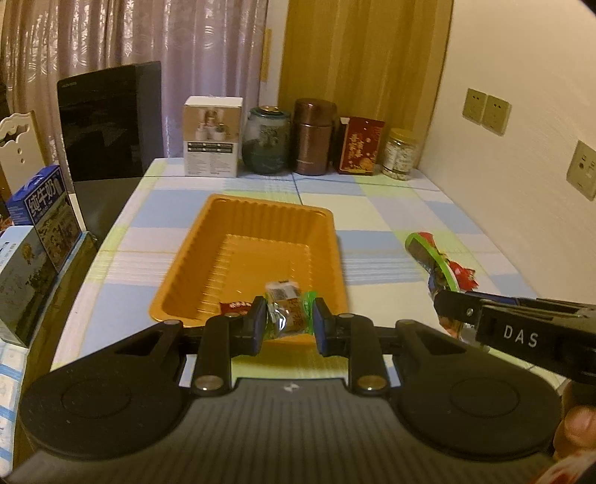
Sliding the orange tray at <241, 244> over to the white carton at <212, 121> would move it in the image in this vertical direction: up.
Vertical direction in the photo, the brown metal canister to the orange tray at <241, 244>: down.
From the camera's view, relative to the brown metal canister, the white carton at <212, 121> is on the left.
